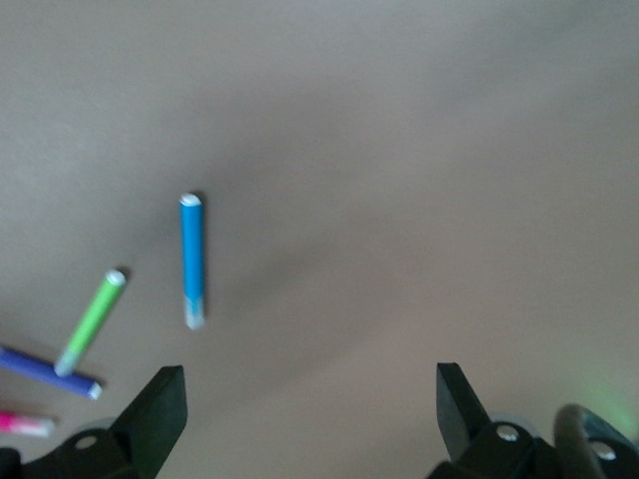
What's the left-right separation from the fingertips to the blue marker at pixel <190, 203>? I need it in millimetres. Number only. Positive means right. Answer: -110
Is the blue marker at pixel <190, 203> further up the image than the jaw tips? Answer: yes
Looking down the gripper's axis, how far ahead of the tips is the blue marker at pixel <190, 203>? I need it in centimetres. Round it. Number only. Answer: 20
